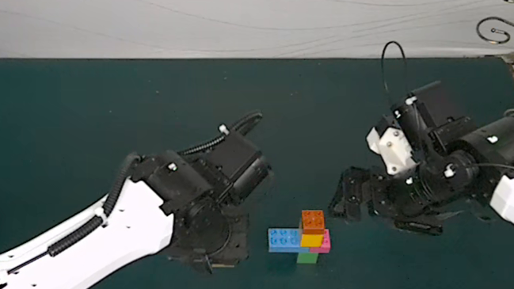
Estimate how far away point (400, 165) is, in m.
0.726
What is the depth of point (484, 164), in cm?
54.0
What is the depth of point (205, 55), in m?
1.268
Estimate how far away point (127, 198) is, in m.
0.540
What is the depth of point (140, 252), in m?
0.548
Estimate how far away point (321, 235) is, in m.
0.871
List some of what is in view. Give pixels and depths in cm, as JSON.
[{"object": "blue lego brick", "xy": [277, 240], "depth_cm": 90.7}]
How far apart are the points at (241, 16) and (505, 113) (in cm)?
53.5
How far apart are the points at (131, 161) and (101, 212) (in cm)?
6.9
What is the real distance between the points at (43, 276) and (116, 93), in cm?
74.1
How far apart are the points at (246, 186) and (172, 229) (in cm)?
12.1
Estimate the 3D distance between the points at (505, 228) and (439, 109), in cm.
14.0
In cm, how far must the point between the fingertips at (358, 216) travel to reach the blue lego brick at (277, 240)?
16.1
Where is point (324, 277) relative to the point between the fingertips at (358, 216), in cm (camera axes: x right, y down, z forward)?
-2.5, 12.2, 13.3
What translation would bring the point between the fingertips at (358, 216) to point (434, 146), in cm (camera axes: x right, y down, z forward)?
3.9, -10.7, -18.5
